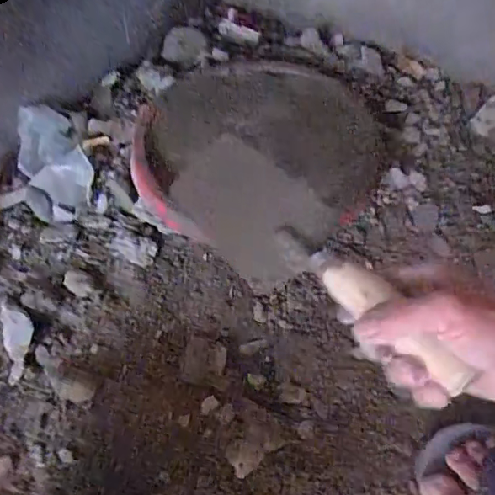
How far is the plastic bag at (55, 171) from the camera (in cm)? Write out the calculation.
Edges: (43, 104), (49, 223)
Actual span ~ 15.0 cm
Apparent span = sqrt((49 - 43)**2 + (223 - 104)**2) = 119 px
Focal length ~ 520 px
Depth = focal length * actual span / apparent span = 520 * 15.0 / 119 = 65.5 cm
